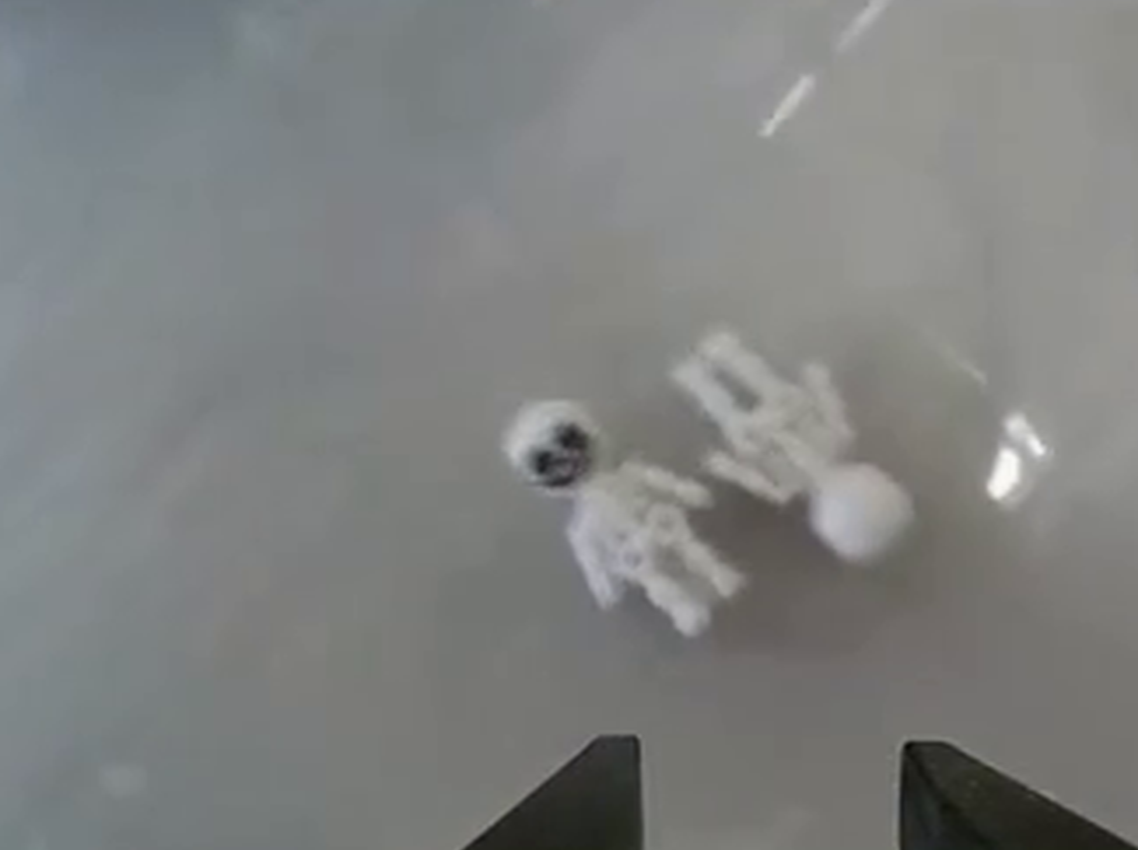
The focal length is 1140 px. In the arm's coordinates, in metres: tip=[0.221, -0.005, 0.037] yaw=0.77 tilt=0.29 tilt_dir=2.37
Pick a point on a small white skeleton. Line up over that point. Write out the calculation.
Small white skeleton: at (635, 540)
Where the gripper would land: (750, 711)
Offset right in the image ~ -0.016 m
Offset up in the image ~ 0.024 m
Image right, in the arm's axes = (cos(yaw), sin(yaw)) = (cos(0.77), sin(0.77)) = (0.718, 0.696)
Image up, in the arm's axes = (-sin(yaw), cos(yaw)) = (-0.696, 0.718)
Move = offset right * image right + offset up * image up = -0.016 * (0.718, 0.696) + 0.024 * (-0.696, 0.718) = (-0.028, 0.006) m
New position = tip + move = (0.221, -0.005) + (-0.028, 0.006) = (0.193, 0.001) m
Distance to move = sqrt((-0.028)**2 + 0.006**2) = 0.029 m
Lined up before moving (within 0.02 m)? 0.029 >= 0.02, so no
